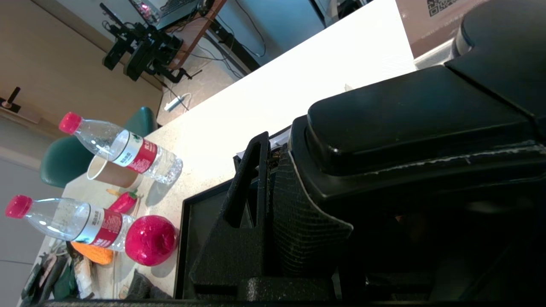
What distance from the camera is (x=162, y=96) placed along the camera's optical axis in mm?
2920

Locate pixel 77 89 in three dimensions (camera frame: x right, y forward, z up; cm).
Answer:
(-159.1, 220.0, 57.1)

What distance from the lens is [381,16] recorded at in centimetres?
42.0

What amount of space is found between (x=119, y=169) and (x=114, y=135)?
154mm

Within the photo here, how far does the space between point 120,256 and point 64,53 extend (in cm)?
240.0

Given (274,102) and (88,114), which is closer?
(274,102)

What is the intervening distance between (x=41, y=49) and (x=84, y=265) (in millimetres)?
2294

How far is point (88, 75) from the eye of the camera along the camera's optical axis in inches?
91.18

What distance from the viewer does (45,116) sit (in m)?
1.955

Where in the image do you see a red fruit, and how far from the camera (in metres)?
[150,240], 0.423 metres

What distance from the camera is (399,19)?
40.1cm

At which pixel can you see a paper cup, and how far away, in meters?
(111, 174), 0.584 meters

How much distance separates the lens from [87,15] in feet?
8.218

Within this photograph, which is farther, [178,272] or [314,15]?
[314,15]

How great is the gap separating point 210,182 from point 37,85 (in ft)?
7.393

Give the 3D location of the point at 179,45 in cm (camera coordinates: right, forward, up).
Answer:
(-35.2, 101.9, 42.5)

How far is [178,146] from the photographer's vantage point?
1.972 feet

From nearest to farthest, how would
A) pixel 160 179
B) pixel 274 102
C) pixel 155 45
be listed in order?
pixel 274 102 < pixel 160 179 < pixel 155 45

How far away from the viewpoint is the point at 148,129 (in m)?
1.347
